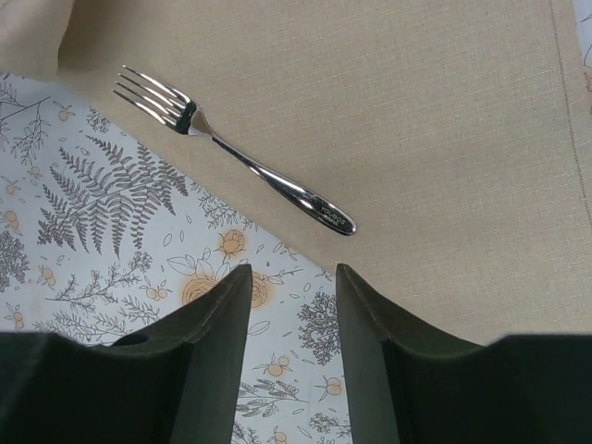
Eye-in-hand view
Input: Camera-to-point (65,187) range?
Output: 302 millimetres
Input: Can you tell me whether point (369,52) or point (55,123) is closer to the camera?
Output: point (369,52)
Input: Depth estimate for point (329,144), please.
Output: 247 millimetres
Input: What is the depth value of point (424,237)?
Output: 243 millimetres
